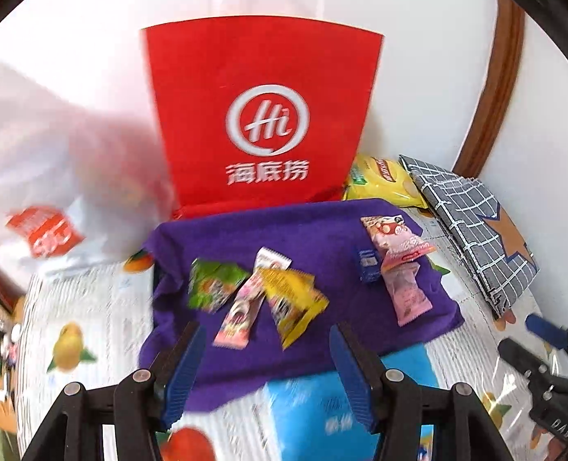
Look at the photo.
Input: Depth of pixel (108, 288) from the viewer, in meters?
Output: 0.26 meters
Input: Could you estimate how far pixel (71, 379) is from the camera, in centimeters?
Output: 17 centimeters
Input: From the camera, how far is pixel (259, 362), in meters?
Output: 0.22 meters
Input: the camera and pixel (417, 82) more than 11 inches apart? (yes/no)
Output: yes
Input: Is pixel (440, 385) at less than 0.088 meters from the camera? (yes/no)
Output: no
